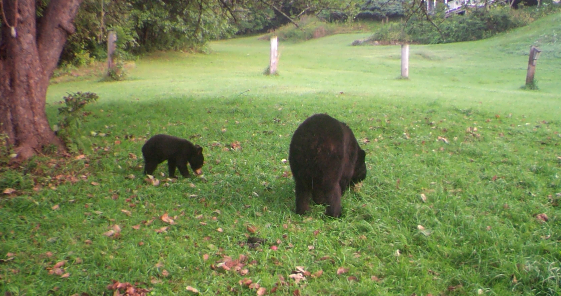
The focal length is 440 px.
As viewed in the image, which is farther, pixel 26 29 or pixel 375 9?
pixel 375 9

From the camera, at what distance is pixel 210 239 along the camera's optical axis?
4895mm

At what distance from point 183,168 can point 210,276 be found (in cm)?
316

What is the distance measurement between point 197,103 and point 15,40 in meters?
6.31

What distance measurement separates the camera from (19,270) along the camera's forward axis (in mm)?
4154

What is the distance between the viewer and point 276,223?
527 centimetres

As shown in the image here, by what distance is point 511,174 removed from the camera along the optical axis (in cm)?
698

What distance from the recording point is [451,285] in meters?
4.09

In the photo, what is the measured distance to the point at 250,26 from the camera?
4030cm

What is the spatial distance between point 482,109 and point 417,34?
107ft

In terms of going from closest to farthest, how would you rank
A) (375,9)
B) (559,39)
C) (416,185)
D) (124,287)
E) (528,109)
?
(124,287)
(416,185)
(528,109)
(559,39)
(375,9)

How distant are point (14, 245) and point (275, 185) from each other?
11.2 feet

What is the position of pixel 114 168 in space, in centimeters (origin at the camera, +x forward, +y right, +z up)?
(721, -274, -33)

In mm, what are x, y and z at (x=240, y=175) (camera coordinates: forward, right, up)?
(6960, -634, -438)

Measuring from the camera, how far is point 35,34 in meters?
7.37

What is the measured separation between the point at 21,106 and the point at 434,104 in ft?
34.5

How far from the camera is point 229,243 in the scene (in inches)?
189

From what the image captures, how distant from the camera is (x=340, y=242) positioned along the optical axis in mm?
4861

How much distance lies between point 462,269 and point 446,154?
4132 mm

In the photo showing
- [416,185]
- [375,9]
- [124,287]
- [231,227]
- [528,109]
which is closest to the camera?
[124,287]

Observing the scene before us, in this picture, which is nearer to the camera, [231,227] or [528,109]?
[231,227]

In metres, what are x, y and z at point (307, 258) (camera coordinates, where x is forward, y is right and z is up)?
(4.51, 0.27, -1.12)
